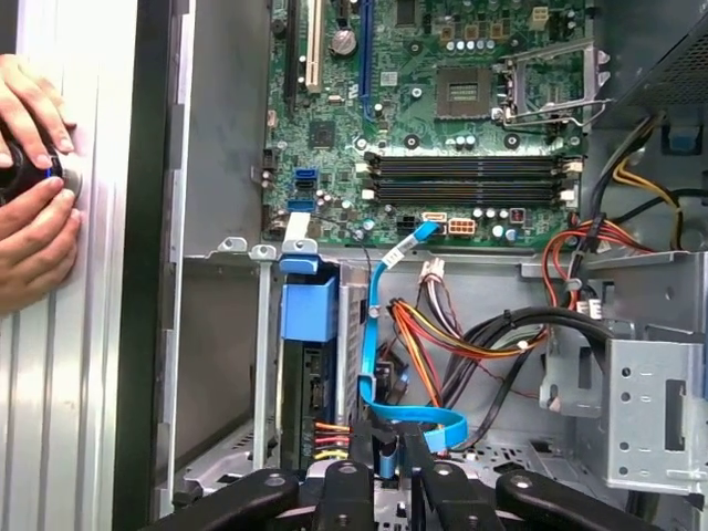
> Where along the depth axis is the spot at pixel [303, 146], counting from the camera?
35.7 cm
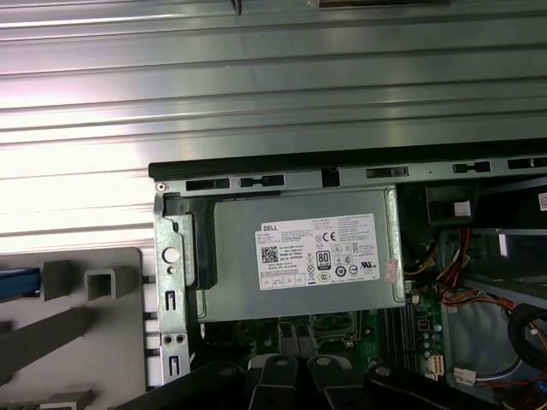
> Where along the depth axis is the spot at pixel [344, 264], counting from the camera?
21.7 cm
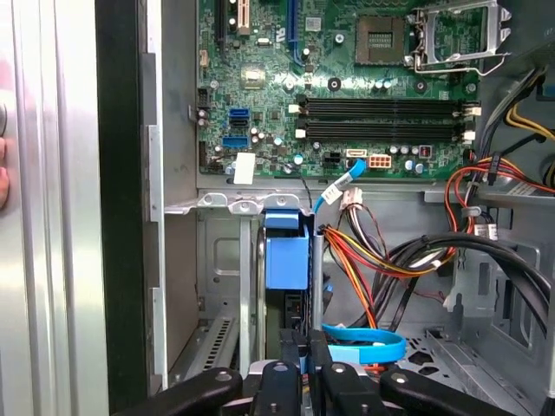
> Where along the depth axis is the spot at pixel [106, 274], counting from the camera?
15.8 cm
